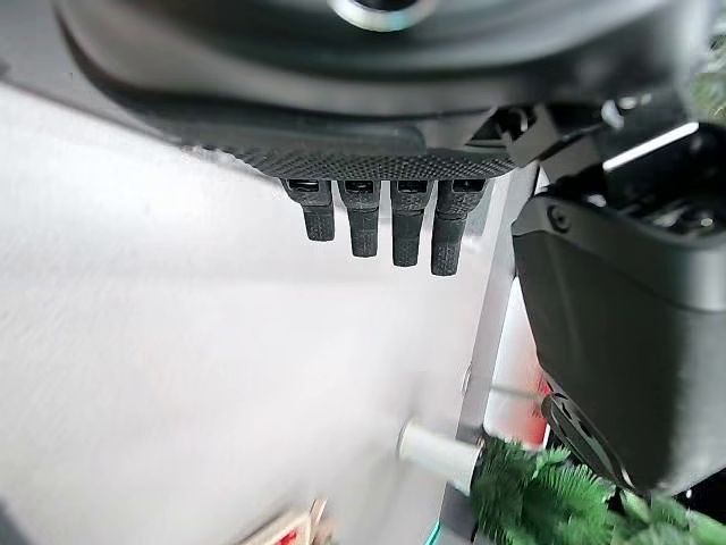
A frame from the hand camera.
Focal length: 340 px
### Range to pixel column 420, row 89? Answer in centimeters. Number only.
5.2

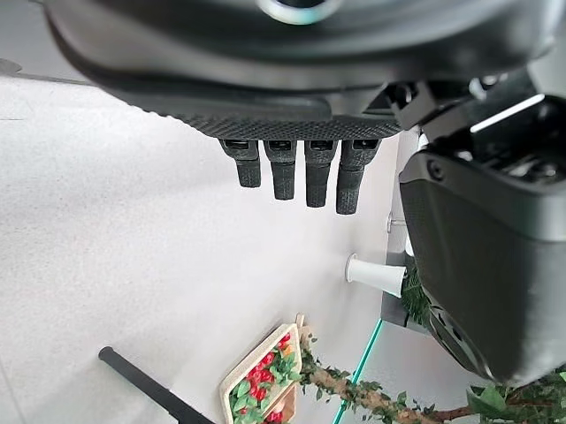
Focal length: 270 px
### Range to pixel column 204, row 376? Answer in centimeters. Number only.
102.6

